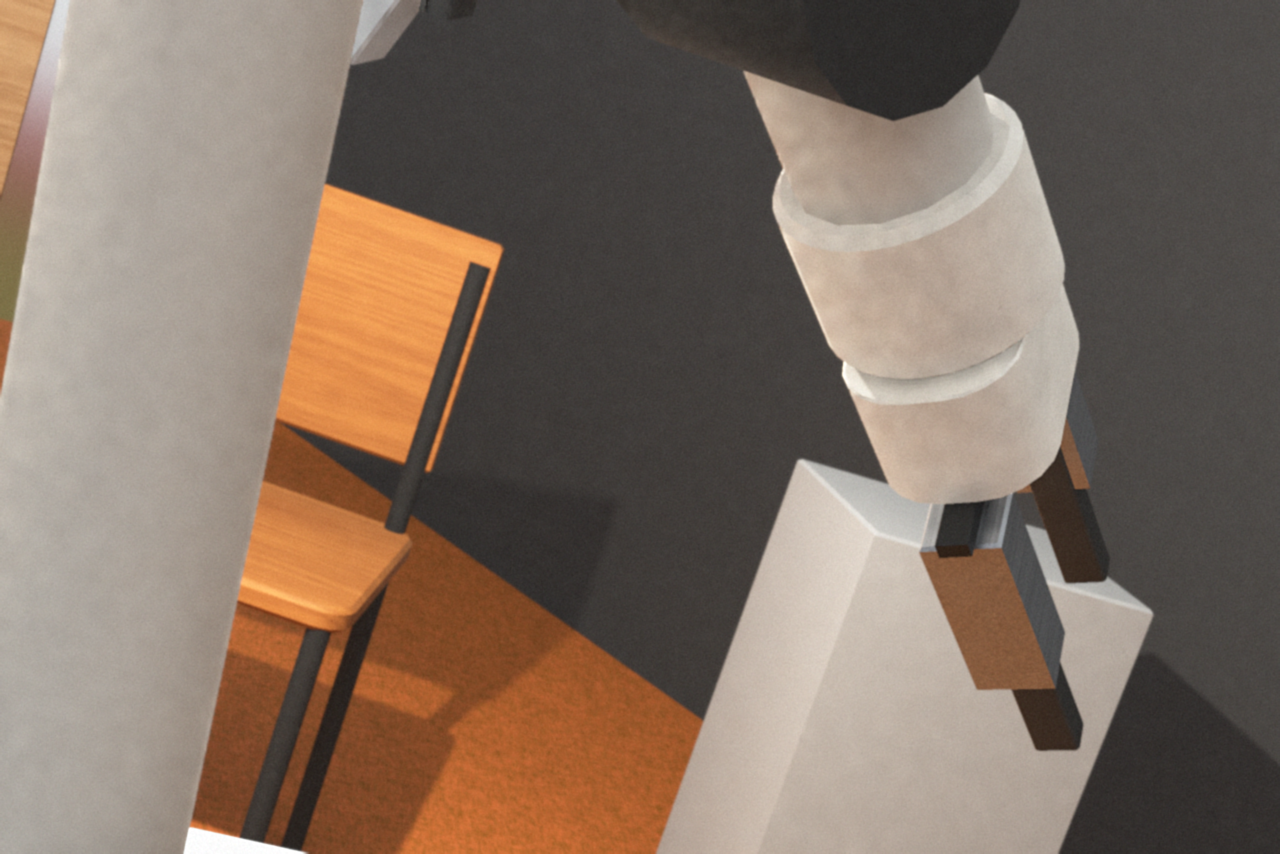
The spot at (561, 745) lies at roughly 11.2 ft from the camera.
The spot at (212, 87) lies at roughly 1.3 ft from the camera.
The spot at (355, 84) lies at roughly 16.0 ft from the camera.
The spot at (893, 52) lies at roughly 1.6 ft from the camera.
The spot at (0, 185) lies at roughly 12.0 ft from the camera.
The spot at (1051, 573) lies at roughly 7.9 ft from the camera.
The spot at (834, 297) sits 1.8 ft from the camera.
